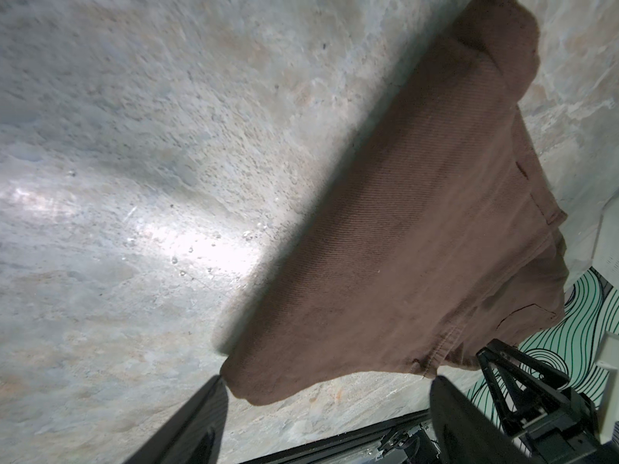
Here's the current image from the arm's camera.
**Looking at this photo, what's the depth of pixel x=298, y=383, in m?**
about 0.208 m

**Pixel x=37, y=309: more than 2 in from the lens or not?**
yes

